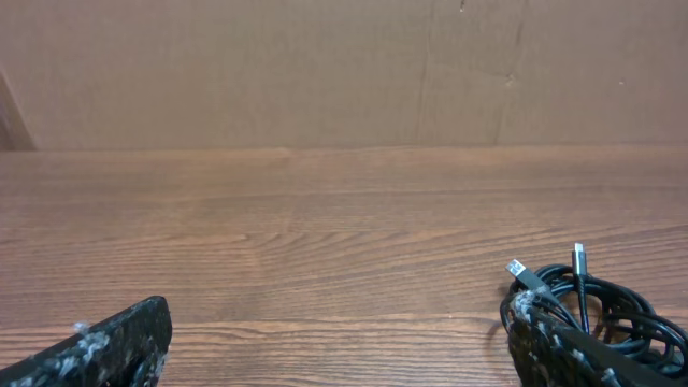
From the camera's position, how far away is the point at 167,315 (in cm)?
9.5

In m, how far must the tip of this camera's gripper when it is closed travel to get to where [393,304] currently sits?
0.229

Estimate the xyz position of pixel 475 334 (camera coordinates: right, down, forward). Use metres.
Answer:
(0.107, 0.114, 0.283)

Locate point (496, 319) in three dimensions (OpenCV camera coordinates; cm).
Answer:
(12.9, 10.7, 29.6)

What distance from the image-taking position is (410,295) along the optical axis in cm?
32.1

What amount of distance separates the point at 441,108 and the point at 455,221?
0.253 meters

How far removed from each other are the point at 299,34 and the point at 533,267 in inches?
17.67

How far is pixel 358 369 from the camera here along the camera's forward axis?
25.8 centimetres

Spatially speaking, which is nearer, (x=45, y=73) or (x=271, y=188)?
(x=271, y=188)

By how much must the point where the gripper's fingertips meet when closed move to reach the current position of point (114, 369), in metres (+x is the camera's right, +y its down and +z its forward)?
(-0.048, 0.004, -0.021)

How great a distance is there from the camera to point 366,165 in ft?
1.820

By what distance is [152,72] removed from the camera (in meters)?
0.551

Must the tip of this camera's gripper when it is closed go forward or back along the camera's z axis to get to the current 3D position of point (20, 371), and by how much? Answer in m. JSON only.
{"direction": "back", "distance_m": 0.039}

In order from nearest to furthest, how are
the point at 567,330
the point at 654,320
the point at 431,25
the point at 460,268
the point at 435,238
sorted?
the point at 567,330, the point at 654,320, the point at 460,268, the point at 435,238, the point at 431,25

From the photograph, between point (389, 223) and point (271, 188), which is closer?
point (389, 223)

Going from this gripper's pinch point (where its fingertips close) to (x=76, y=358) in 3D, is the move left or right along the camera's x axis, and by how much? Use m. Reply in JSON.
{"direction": "left", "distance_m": 0.048}

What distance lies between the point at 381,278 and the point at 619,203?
1.166ft

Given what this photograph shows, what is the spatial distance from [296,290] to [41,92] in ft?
1.861

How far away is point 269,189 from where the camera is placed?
487mm

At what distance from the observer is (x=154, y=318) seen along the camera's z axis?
0.087 meters

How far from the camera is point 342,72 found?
22.09 inches

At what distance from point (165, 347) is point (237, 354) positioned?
0.646 feet

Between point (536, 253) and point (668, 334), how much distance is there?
0.132 meters

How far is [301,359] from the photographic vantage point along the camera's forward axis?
0.870 feet

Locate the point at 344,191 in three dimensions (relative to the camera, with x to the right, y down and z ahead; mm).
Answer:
(-1, -4, 483)

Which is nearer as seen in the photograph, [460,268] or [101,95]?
[460,268]

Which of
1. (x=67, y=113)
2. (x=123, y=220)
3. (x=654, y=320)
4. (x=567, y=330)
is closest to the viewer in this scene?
(x=567, y=330)
